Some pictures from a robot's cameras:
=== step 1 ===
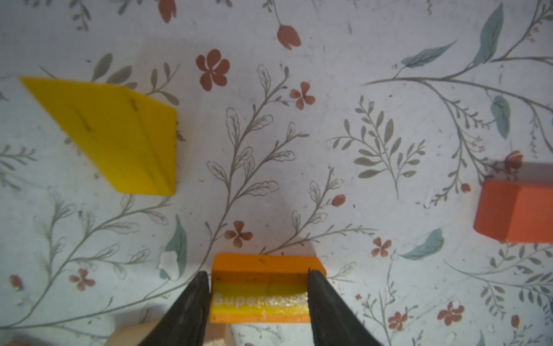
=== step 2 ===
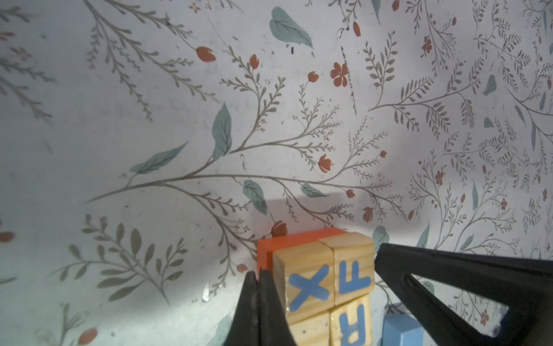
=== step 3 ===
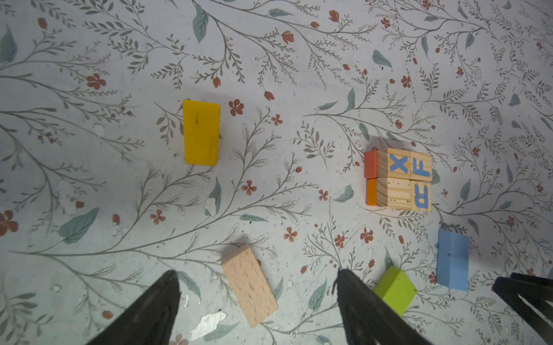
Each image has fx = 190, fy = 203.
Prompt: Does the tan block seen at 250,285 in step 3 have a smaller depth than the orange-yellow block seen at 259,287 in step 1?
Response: no

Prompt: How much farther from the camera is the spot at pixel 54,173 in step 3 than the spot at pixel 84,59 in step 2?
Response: 7.5 centimeters

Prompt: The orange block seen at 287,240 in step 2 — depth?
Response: about 11.6 centimeters

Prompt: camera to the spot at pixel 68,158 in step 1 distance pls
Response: about 9.6 centimeters

